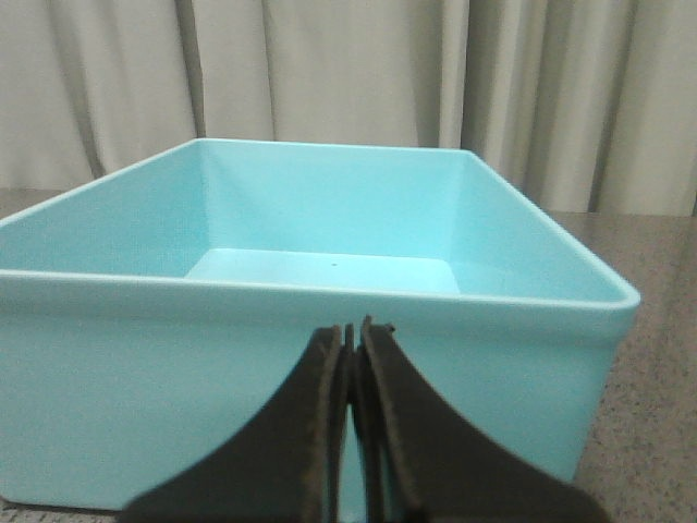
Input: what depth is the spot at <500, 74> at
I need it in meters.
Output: 0.649
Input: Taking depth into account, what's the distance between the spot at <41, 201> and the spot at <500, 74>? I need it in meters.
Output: 0.565
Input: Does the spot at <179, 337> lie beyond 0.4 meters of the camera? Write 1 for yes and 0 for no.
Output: 0
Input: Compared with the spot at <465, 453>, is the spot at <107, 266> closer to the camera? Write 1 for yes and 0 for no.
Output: 0
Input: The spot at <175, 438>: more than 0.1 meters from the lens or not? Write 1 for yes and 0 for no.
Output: 1
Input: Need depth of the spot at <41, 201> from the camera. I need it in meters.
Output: 0.633
